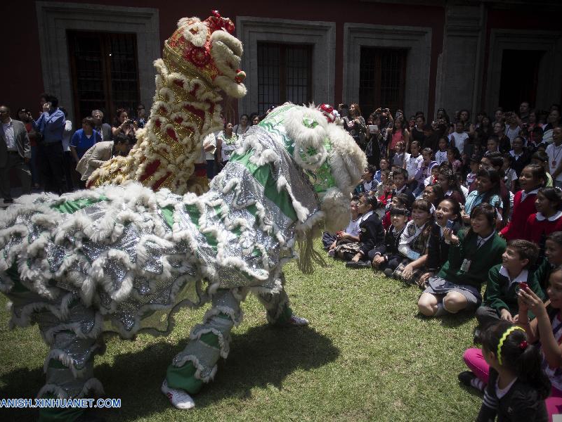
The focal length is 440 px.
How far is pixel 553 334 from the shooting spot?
235cm

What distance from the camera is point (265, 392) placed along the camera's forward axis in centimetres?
287

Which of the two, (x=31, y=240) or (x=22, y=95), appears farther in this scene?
(x=22, y=95)

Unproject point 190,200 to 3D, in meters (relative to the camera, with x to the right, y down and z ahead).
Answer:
(-0.55, -0.06, 2.69)

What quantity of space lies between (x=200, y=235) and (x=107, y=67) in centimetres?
990

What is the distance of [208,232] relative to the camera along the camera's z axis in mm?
2572

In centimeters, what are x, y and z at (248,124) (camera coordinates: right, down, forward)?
(-80, -212, 1086)

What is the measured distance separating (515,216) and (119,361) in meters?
3.75

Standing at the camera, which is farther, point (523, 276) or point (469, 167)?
point (469, 167)

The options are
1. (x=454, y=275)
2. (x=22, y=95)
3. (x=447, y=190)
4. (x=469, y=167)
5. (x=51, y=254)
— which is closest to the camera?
(x=51, y=254)

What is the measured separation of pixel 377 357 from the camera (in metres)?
3.22

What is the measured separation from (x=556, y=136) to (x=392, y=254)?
11.9 ft

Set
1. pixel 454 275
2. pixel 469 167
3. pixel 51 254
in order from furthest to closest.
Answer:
pixel 469 167
pixel 454 275
pixel 51 254

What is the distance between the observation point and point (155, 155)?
3.26 m

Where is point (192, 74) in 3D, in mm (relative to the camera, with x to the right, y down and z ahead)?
(-644, -987, 3205)

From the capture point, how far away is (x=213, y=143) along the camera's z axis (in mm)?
4363

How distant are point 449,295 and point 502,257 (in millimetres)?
634

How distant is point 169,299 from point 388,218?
12.5ft

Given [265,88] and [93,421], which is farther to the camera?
[265,88]

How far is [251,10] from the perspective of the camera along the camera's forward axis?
1105cm

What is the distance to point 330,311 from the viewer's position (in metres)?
4.02

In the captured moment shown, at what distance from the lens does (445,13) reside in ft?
39.7

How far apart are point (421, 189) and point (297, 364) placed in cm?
449
